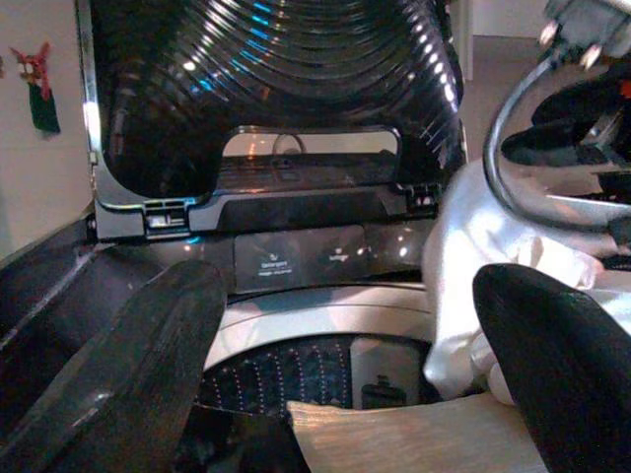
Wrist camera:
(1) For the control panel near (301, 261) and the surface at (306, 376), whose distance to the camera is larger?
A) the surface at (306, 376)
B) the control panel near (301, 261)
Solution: A)
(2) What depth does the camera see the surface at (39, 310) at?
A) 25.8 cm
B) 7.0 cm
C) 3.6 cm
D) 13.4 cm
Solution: A)
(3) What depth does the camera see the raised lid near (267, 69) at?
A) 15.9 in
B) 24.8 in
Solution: A)
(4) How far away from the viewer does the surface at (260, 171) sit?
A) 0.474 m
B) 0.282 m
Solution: A)
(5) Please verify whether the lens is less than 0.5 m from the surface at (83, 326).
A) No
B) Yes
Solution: B)
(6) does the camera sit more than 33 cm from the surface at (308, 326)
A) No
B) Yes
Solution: B)
